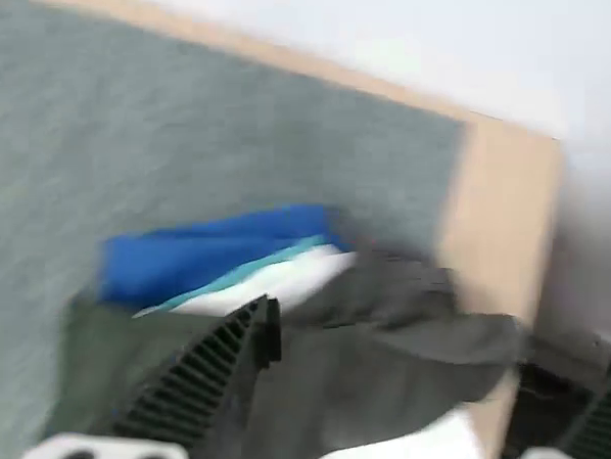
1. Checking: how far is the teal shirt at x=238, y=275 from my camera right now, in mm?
309 millimeters
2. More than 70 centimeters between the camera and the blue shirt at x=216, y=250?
No
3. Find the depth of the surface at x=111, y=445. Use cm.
7.4 centimeters
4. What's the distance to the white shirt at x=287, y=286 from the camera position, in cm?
30.2 centimeters
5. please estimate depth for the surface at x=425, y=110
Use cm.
34.6 centimeters
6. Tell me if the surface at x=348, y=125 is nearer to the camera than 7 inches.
No
